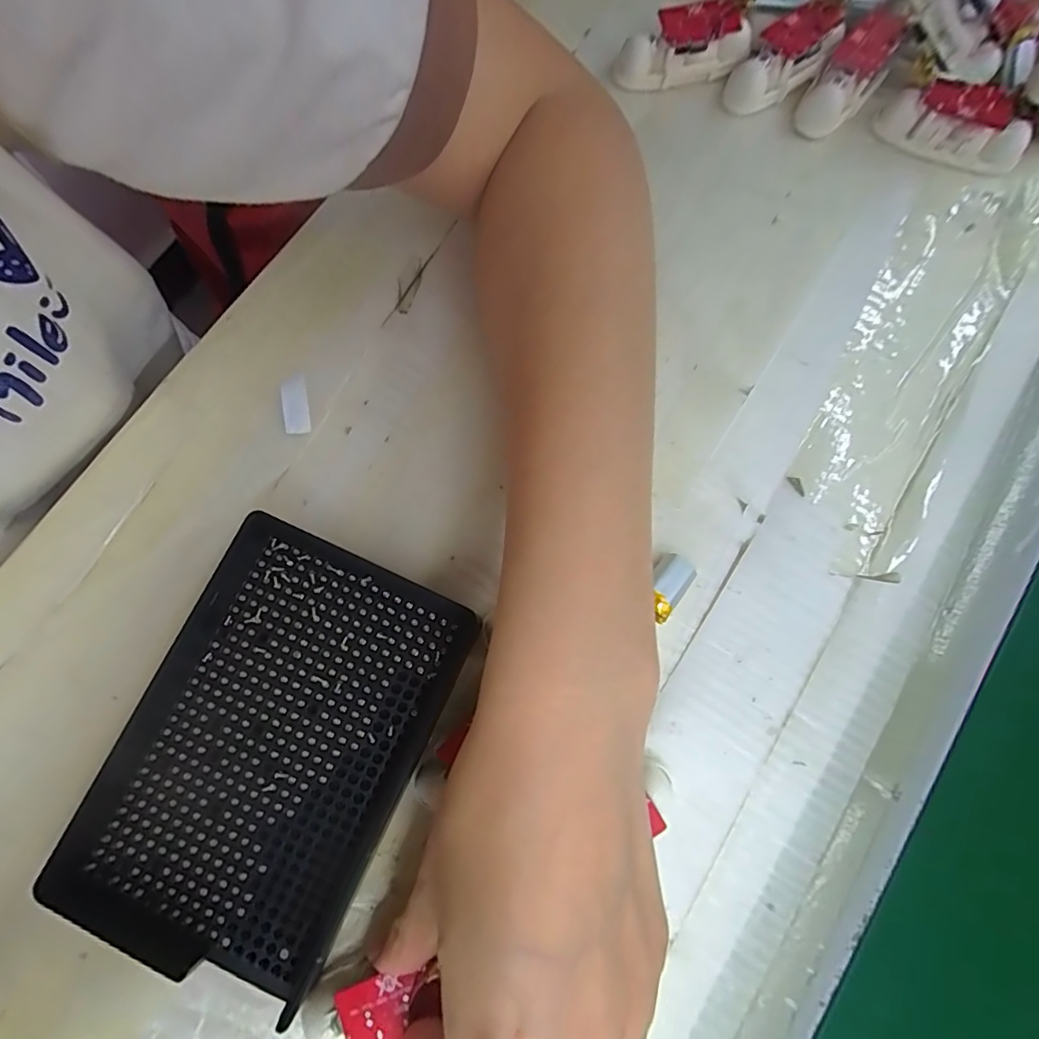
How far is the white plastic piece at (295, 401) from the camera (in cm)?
22.2
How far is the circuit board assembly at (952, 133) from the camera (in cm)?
23.0
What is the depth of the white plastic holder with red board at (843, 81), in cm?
22.8
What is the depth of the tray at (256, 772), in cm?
18.7
